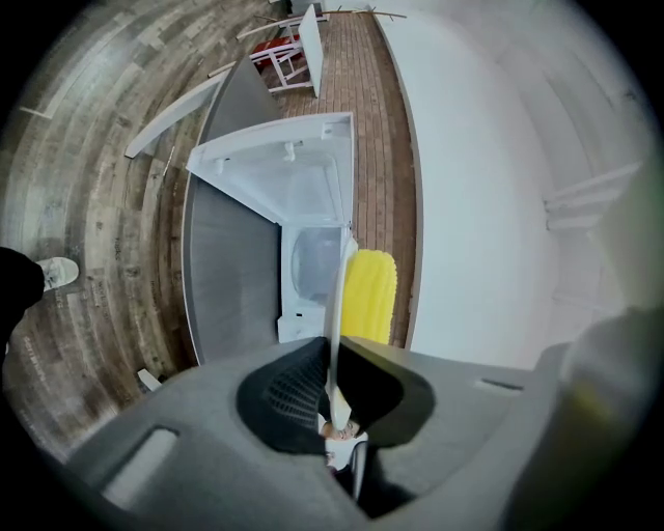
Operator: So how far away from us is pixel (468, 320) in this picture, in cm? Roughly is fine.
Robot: 80 centimetres
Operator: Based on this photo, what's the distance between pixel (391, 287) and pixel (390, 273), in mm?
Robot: 14 millimetres
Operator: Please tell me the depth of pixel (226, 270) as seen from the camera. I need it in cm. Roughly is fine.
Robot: 29 centimetres
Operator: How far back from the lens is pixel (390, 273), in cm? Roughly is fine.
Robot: 14 centimetres
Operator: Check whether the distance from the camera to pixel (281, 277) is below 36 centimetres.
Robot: no
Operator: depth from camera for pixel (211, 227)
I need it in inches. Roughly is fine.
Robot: 9 inches
